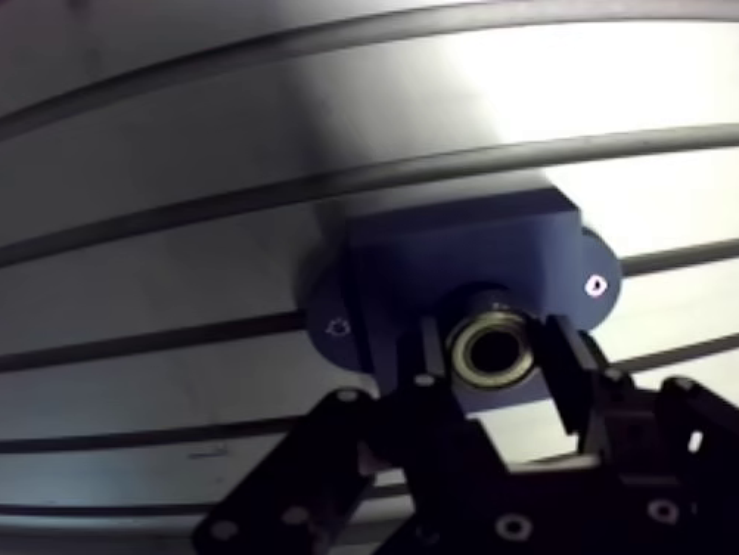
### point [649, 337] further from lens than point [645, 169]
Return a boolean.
True

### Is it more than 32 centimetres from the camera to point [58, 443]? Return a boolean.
False

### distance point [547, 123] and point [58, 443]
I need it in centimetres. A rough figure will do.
27 centimetres.

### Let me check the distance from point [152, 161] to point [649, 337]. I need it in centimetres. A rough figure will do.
21 centimetres.

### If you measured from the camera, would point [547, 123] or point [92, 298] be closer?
Point [547, 123].

